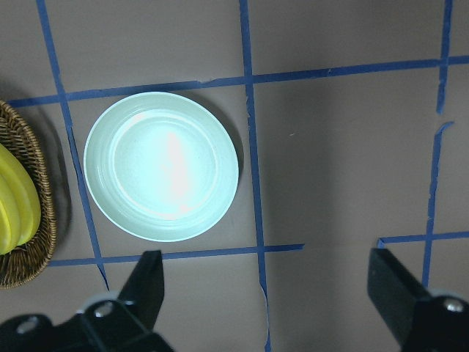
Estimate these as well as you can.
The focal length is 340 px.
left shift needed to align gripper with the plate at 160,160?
Yes
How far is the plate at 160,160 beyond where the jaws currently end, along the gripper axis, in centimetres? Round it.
30 cm from the fingertips.
